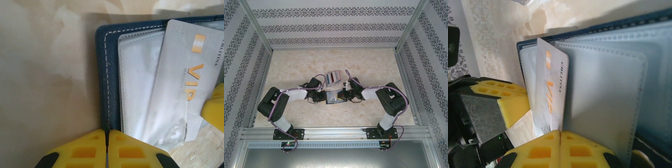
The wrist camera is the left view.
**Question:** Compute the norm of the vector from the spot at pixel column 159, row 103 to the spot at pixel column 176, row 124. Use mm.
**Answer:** 30

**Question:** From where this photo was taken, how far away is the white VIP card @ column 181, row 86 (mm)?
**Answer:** 102

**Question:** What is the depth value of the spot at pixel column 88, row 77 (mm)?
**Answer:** 77

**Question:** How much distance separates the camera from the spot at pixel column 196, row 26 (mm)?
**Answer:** 94

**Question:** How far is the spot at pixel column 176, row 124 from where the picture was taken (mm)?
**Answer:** 115

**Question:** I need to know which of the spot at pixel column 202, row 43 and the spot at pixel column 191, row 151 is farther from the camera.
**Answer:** spot at pixel column 191, row 151

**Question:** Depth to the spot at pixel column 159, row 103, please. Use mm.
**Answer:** 99

